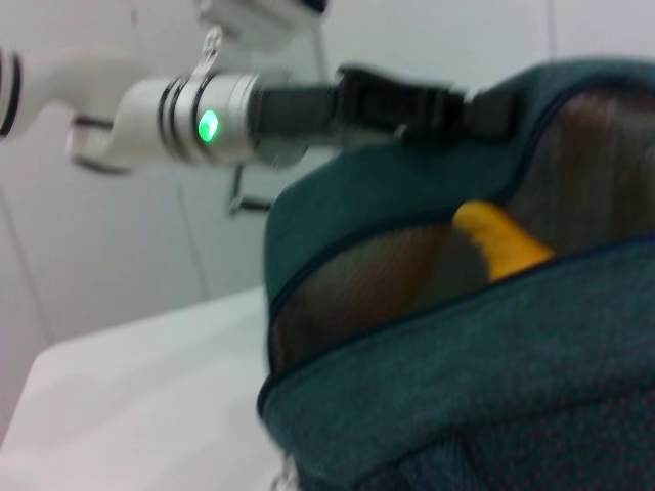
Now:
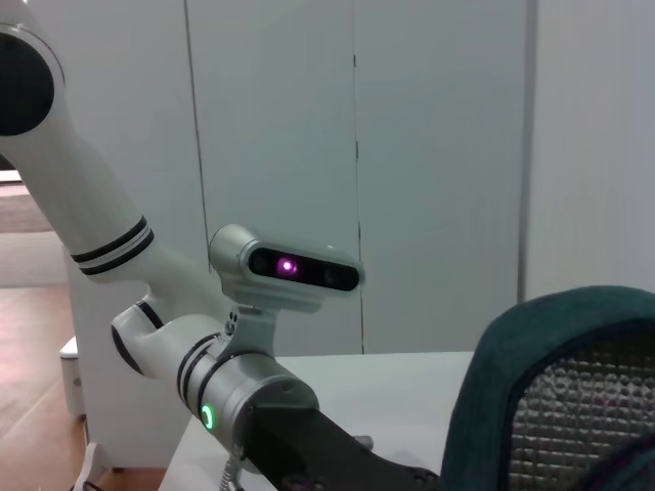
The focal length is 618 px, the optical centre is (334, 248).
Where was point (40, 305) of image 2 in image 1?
out of view
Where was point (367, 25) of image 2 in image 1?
out of view
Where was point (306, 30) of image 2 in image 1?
out of view
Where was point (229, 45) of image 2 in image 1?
out of view
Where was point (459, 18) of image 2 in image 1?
out of view
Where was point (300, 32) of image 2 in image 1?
out of view
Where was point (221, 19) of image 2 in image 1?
out of view
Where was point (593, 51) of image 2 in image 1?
out of view
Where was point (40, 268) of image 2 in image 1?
out of view
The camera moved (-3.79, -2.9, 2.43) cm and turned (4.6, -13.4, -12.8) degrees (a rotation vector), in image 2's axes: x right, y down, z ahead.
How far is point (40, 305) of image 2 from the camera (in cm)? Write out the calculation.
In image 1: out of view, so can't triangulate
Estimated depth ≈ 343.4 cm
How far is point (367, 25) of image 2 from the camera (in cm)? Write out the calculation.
In image 1: out of view, so can't triangulate
Estimated depth ≈ 131.2 cm
